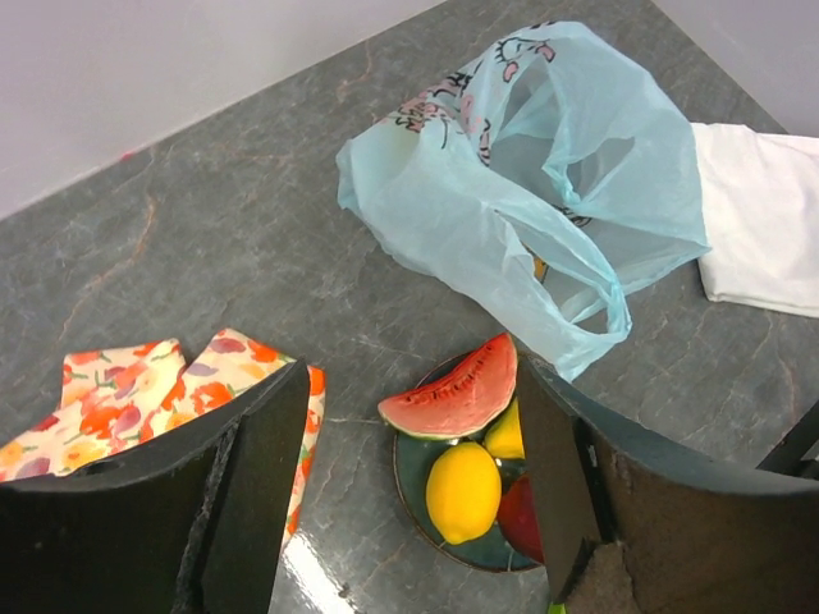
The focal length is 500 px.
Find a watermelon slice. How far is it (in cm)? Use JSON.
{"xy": [454, 390], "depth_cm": 48.3}
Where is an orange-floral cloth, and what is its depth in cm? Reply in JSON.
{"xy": [155, 395], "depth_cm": 45.9}
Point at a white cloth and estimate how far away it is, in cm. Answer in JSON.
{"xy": [768, 218], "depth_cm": 62.7}
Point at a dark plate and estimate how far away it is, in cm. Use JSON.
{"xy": [412, 473], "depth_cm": 47.8}
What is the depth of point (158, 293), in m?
0.526
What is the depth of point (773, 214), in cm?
62.9
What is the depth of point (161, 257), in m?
0.538
